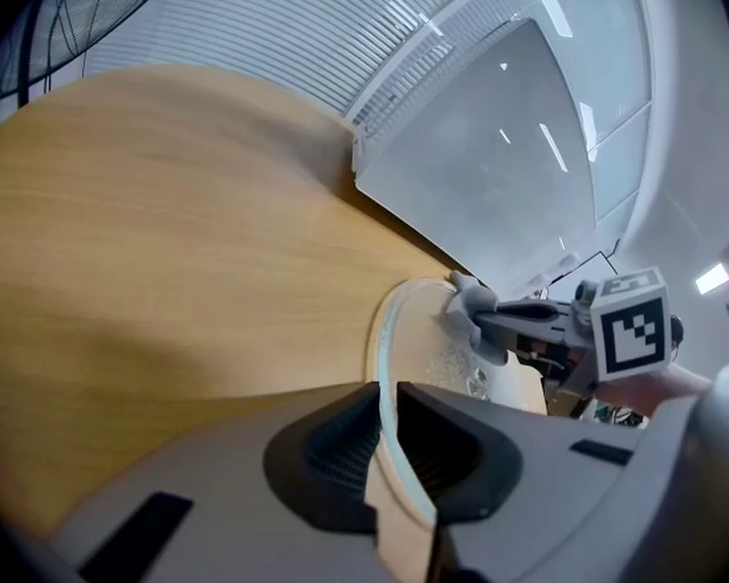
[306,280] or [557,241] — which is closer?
[306,280]

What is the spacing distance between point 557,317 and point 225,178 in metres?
0.322

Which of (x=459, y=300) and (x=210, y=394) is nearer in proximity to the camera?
(x=210, y=394)

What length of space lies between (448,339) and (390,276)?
8.5 cm

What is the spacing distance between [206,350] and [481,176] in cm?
27.0

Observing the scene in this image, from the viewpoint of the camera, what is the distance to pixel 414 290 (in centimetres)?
18.7

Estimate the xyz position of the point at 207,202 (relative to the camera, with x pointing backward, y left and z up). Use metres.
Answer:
(-0.110, 0.106, 0.058)

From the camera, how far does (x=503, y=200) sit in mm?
200

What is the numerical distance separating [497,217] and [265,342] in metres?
0.285

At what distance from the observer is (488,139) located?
145 millimetres

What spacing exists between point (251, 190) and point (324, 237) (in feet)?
0.231

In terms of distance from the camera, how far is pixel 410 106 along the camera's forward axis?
0.479ft

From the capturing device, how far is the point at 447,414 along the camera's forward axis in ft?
0.214

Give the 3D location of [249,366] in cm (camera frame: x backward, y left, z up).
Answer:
(-8.5, 5.4, -3.5)

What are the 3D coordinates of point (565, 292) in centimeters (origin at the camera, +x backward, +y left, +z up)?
(-161.7, -223.9, -1.6)

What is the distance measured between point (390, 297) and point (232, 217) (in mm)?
131

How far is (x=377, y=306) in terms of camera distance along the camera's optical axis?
0.157m

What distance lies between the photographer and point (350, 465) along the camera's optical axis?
0.070 metres

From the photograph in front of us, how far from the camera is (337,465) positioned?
6.2 cm

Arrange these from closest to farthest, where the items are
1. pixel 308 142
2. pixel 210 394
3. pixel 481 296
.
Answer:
pixel 210 394 → pixel 481 296 → pixel 308 142

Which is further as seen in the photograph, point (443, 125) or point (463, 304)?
point (463, 304)

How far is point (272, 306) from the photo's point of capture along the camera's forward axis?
107 mm

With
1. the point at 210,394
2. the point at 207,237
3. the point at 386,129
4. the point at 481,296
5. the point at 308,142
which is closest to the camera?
the point at 210,394
